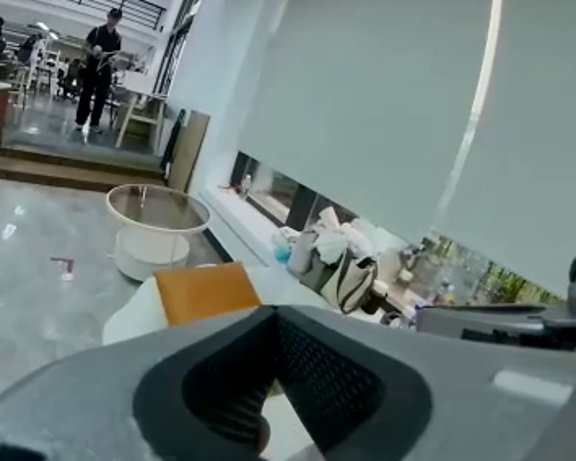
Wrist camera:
**Between the pillow at (207, 290) and the seat at (130, 329), what's the distance?**
Roughly 0.32 metres

**Say the depth of the pillow at (207, 290).**
Roughly 0.96 metres

**Find the distance between the point at (202, 163) and the point at (350, 31).**
Roughly 1.70 metres

**Compare the depth of the seat at (130, 329) and the point at (202, 163); which is closer to the camera?**
The seat at (130, 329)

**What's the front-to-back distance from the point at (122, 287) to the point at (220, 7), relative to the camera?**
Roughly 0.99 metres

**So which is further, the point at (350, 31) or the point at (142, 155)?**
The point at (142, 155)

**Seen from the camera, which is farther off, the point at (196, 163) or the point at (464, 279)?**
The point at (196, 163)

**Measure how far the point at (220, 7) and the point at (142, 155) are from each other.**
Roughly 2.15 metres

